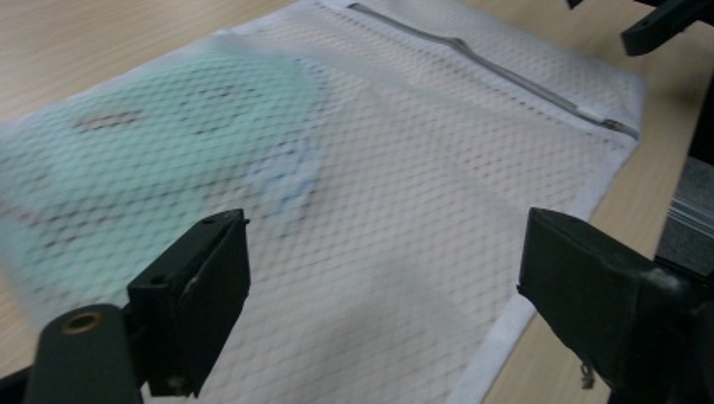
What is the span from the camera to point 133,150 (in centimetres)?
18.6

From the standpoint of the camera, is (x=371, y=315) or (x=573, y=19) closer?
(x=371, y=315)

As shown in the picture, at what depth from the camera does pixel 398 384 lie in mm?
149

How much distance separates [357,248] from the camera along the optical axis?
0.18 meters

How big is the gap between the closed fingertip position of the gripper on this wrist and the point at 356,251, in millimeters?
73

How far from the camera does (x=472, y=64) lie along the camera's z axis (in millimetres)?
287

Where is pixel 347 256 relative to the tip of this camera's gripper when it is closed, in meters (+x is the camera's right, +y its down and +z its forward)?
(-0.014, 0.020, 0.068)

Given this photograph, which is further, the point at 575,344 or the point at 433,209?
the point at 433,209

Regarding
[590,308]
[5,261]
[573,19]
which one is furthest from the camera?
[573,19]

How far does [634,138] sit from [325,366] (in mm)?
253

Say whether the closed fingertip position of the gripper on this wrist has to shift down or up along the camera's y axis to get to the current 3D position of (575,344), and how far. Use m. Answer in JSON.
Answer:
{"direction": "down", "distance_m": 0.022}

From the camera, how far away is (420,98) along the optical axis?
0.26 metres

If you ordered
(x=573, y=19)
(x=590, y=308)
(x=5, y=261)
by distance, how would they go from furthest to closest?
(x=573, y=19) → (x=5, y=261) → (x=590, y=308)

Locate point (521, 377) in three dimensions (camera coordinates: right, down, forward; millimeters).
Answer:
(69, 74, 154)

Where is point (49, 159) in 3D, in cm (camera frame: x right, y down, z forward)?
(-15.2, -2.1, 17.9)

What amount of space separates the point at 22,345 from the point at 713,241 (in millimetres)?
1441

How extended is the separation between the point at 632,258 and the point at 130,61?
0.31 metres

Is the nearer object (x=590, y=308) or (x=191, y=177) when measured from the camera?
(x=590, y=308)

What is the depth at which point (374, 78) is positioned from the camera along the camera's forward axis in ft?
0.87

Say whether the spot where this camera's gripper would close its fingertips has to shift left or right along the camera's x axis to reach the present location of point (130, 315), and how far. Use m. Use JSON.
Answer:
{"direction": "left", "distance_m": 0.049}

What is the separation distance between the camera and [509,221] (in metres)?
0.20

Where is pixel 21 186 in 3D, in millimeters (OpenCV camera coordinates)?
(-159, -8, 172)

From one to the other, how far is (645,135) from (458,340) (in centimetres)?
21.5

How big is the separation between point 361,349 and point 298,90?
156mm

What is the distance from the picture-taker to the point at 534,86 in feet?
0.90

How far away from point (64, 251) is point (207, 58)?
136 mm

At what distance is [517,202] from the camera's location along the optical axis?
20.9cm
